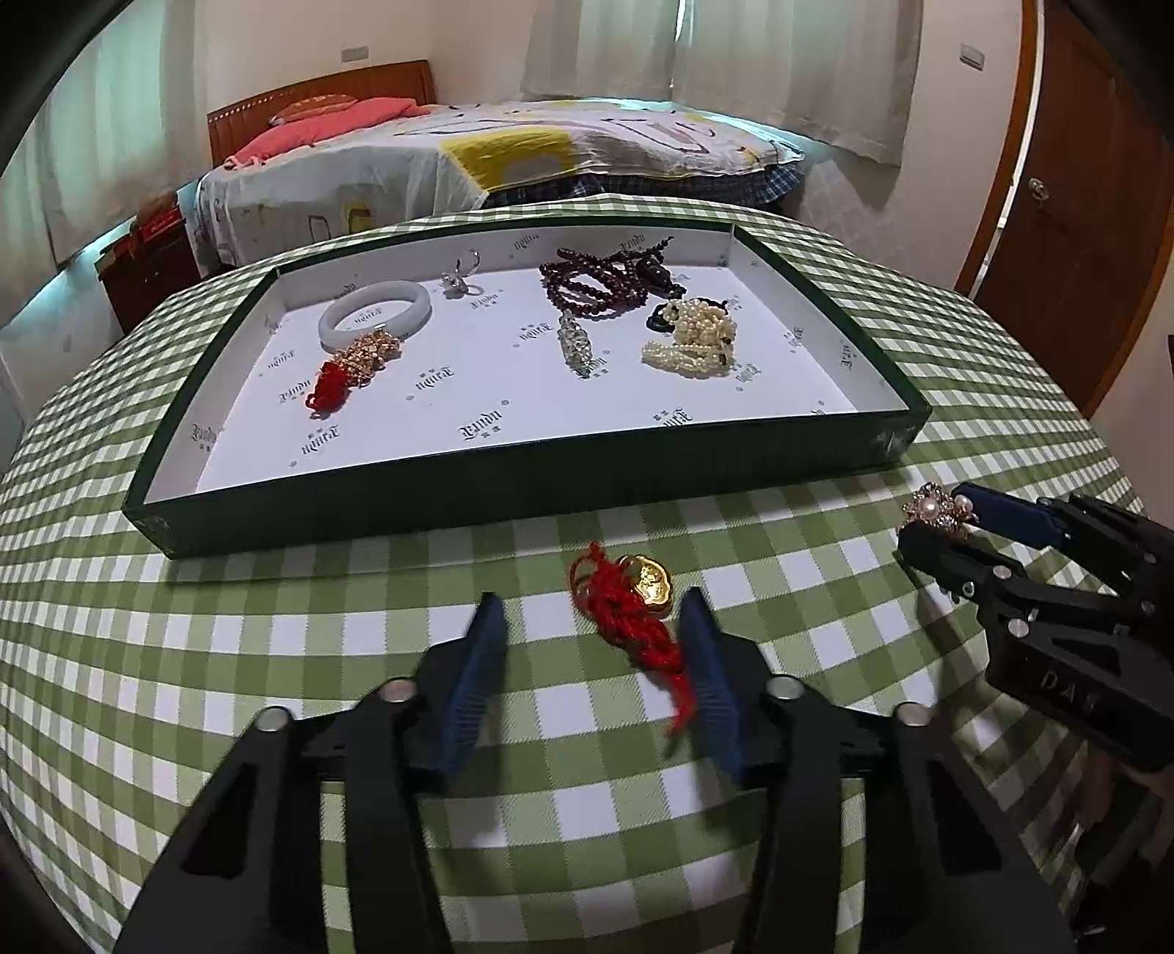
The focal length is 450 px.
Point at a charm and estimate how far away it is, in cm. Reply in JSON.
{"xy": [646, 574], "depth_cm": 13.3}
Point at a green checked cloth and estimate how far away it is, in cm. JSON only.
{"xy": [580, 833], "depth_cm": 8.9}
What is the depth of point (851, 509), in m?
0.161
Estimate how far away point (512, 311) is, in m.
0.235
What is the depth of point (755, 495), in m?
0.162
